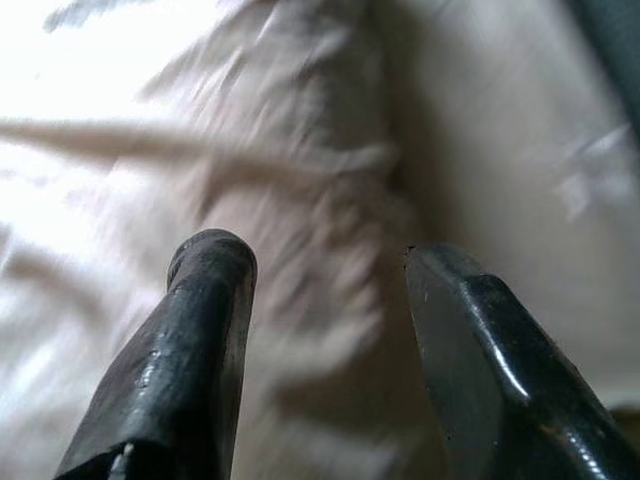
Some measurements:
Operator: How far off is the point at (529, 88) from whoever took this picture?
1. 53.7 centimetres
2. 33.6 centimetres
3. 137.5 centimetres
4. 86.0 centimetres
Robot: 2. 33.6 centimetres
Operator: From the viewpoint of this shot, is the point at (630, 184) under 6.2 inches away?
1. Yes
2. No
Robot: 2. No
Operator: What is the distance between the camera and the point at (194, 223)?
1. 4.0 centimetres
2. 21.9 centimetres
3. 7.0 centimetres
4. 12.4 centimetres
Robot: 2. 21.9 centimetres
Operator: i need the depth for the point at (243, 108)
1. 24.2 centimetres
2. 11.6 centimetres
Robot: 1. 24.2 centimetres
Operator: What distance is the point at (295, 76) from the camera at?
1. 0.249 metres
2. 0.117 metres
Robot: 1. 0.249 metres
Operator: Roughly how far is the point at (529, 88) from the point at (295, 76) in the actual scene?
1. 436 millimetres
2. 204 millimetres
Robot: 2. 204 millimetres
